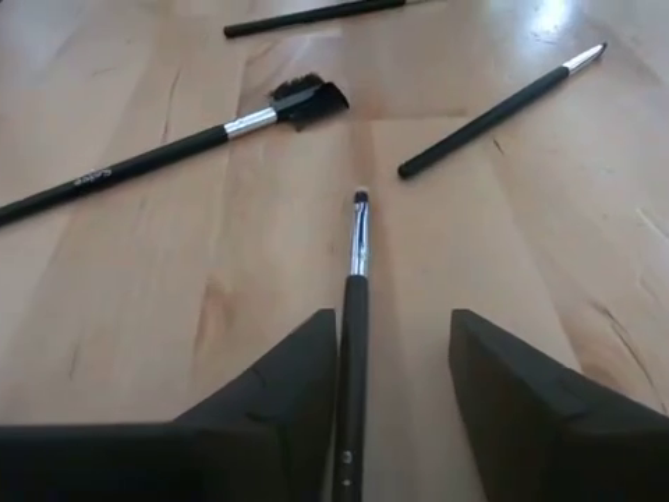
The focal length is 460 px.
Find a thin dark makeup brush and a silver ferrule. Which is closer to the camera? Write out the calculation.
Thin dark makeup brush: at (356, 301), depth ≈ 10.0 cm
Silver ferrule: at (264, 117), depth ≈ 14.5 cm
Comparison: 10.0 < 14.5
Answer: thin dark makeup brush
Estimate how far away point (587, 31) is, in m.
0.194
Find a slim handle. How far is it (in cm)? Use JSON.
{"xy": [535, 89], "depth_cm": 15.3}
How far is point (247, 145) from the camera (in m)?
0.142
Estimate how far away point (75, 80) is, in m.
0.171
